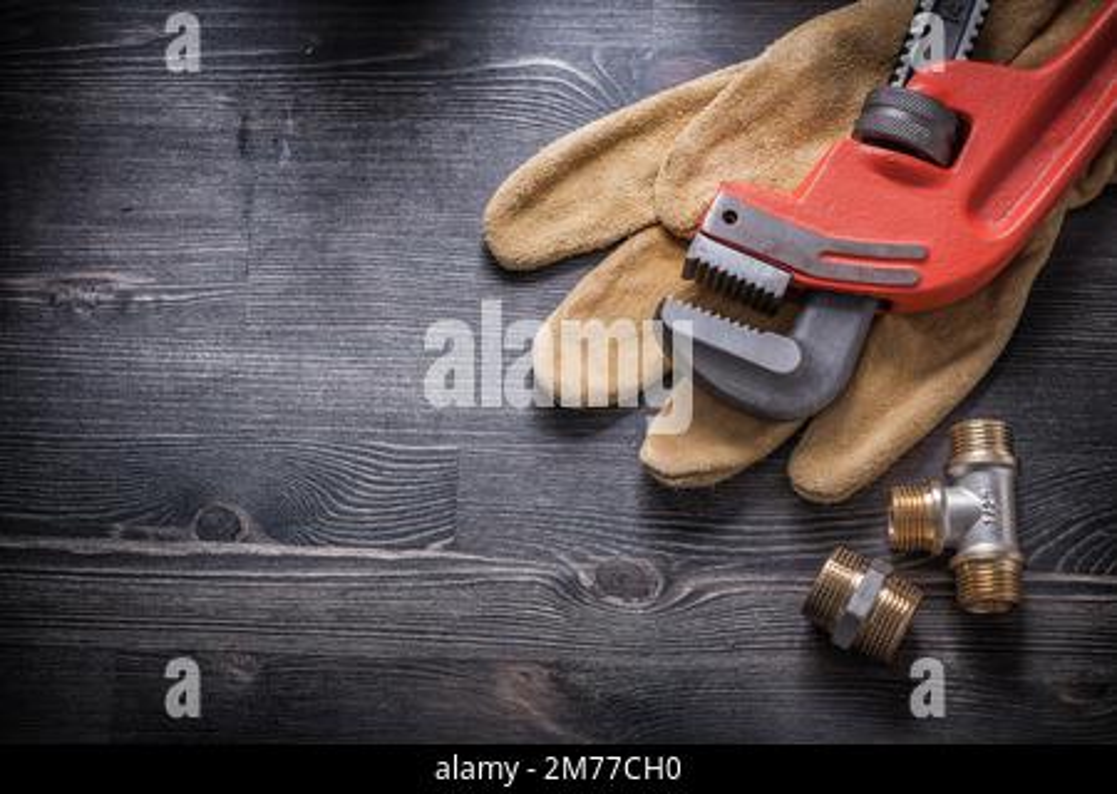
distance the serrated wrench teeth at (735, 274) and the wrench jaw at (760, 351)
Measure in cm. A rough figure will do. About 2 cm apart.
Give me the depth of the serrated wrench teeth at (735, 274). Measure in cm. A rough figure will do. Roughly 51 cm from the viewpoint.
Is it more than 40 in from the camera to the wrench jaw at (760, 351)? no
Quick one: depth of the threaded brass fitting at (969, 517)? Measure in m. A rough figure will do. Roughly 0.50 m from the viewpoint.
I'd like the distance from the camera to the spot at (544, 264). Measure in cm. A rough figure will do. Around 53 cm.
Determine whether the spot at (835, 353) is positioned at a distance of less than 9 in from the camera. no
